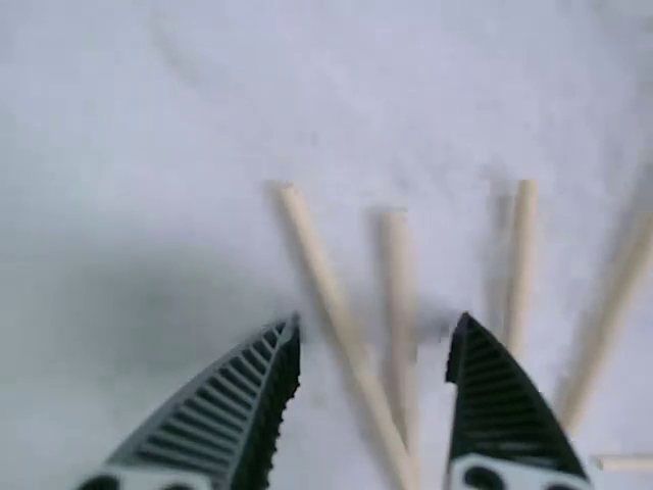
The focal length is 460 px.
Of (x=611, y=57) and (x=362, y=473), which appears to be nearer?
(x=611, y=57)

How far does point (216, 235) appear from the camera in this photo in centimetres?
12.9

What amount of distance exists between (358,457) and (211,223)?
0.321ft

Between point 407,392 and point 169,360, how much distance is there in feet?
0.25

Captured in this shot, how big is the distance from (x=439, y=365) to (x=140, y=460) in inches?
3.88

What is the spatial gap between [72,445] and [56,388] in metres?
0.02

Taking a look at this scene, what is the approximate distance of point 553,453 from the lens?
83 mm

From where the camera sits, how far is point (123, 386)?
0.14 m

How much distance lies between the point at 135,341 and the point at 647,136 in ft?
0.51

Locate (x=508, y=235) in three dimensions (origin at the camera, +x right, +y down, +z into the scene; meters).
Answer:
(0.057, -0.001, 0.138)

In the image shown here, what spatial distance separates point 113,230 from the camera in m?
0.12

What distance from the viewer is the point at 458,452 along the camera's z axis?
8.6cm

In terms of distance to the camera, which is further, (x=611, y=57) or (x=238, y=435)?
(x=611, y=57)

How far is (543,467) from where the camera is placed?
81 millimetres

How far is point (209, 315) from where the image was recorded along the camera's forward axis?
0.14 metres

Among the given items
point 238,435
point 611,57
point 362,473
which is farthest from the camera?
point 362,473

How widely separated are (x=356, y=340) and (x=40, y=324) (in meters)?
0.09

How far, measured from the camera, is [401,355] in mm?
145

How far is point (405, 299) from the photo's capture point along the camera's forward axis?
0.465 feet

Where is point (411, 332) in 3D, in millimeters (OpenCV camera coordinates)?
(30, 29, 146)

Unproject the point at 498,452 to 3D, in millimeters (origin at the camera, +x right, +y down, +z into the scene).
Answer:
(33, 39, 85)

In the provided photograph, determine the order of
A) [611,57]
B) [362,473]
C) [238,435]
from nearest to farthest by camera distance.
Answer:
[238,435]
[611,57]
[362,473]
